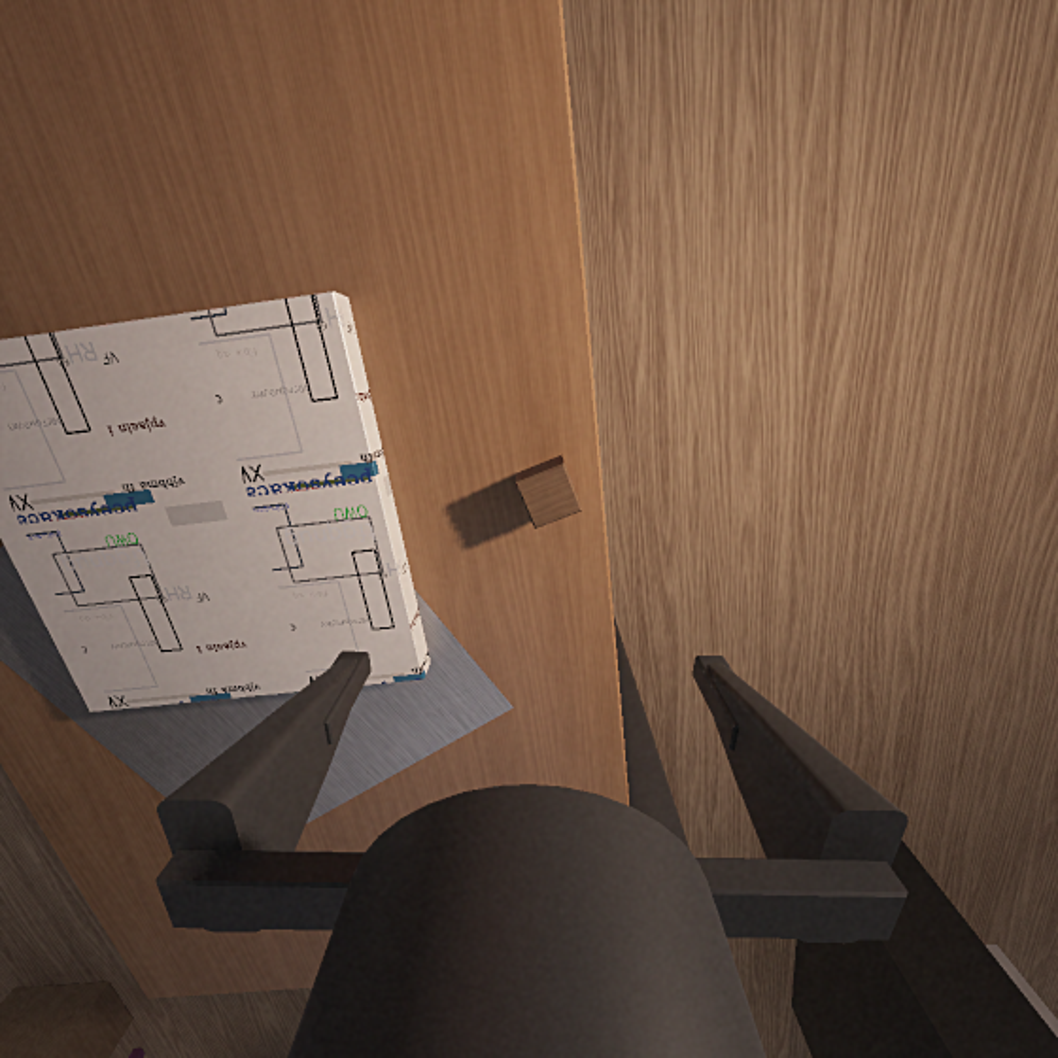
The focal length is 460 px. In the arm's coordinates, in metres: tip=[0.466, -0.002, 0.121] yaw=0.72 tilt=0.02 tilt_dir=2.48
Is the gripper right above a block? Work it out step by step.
Block: at (548, 492)
Where the gripper would land: (533, 517)
Offset right in the picture: about 0.009 m
Offset up in the picture: about 0.016 m
Picture right, in the arm's axes = (cos(yaw), sin(yaw)) = (cos(0.72), sin(0.72)) = (0.752, 0.659)
Picture up, in the arm's axes = (-sin(yaw), cos(yaw)) = (-0.659, 0.752)
Move = offset right * picture right + offset up * picture up = 0.009 * (0.752, 0.659) + 0.016 * (-0.659, 0.752) = (-0.004, 0.018) m
New position = tip + move = (0.466, -0.002) + (-0.004, 0.018) = (0.462, 0.016) m
Distance to move = sqrt((-0.004)^2 + 0.018^2) = 0.018 m
Lined up (within 0.02 m)? 0.018 < 0.02, so yes
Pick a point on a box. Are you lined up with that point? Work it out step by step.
Box: at (204, 503)
Where the gripper would land: (533, 517)
Offset right in the picture: about -0.212 m
Offset up in the picture: about 0.004 m
Picture right, in the arm's axes = (cos(yaw), sin(yaw)) = (cos(0.72), sin(0.72)) = (0.752, 0.659)
Picture up, in the arm's axes = (-sin(yaw), cos(yaw)) = (-0.659, 0.752)
Move = offset right * picture right + offset up * picture up = -0.212 * (0.752, 0.659) + 0.004 * (-0.659, 0.752) = (-0.162, -0.137) m
New position = tip + move = (0.466, -0.002) + (-0.162, -0.137) = (0.304, -0.139) m
Distance to move = sqrt((-0.162)^2 + (-0.137)^2) = 0.212 m
Lined up (within 0.02 m)? 0.212 >= 0.02, so no
